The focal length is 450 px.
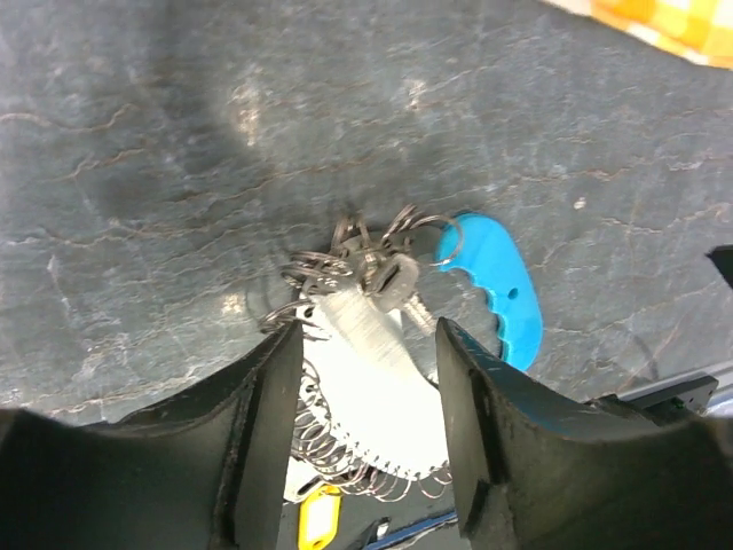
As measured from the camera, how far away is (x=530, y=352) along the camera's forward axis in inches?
9.97

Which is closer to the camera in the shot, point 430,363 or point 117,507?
point 117,507

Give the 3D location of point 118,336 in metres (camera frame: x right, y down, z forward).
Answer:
(-0.082, 0.019, 0.143)

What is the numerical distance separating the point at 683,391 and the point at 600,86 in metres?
0.34

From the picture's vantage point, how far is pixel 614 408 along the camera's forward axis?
1.165 feet

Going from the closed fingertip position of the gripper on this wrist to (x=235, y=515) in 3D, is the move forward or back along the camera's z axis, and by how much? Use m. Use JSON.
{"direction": "back", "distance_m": 0.069}

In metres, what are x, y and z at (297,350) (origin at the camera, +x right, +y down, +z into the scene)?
(-0.023, 0.022, 0.137)

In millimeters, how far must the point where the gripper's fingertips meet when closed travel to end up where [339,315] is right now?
36

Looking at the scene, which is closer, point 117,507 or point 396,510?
point 117,507

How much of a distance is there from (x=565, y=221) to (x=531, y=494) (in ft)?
0.64

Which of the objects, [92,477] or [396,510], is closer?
[92,477]

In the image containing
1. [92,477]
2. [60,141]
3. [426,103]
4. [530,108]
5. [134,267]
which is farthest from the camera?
[530,108]

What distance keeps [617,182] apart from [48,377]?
0.27 metres

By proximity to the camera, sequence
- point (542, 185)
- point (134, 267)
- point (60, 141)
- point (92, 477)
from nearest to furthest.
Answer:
point (92, 477) → point (60, 141) → point (134, 267) → point (542, 185)

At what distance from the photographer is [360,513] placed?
0.25 metres

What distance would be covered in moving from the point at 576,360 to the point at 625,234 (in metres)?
0.09

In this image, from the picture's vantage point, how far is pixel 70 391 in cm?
14.3

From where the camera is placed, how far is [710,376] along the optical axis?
0.44m

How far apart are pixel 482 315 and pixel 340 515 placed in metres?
0.13

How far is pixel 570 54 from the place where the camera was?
18.4 centimetres

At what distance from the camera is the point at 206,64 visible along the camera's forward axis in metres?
0.12

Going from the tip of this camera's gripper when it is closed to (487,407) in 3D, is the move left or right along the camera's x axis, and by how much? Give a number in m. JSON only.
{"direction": "right", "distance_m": 0.024}

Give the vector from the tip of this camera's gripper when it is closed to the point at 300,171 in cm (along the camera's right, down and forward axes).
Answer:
(-2.2, -5.4, 0.0)

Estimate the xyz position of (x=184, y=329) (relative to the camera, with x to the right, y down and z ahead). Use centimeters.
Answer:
(-6.4, 1.8, 15.3)

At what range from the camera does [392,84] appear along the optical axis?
0.15 metres

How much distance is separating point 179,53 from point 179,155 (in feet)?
0.09

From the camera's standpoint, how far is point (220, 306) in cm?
15.6
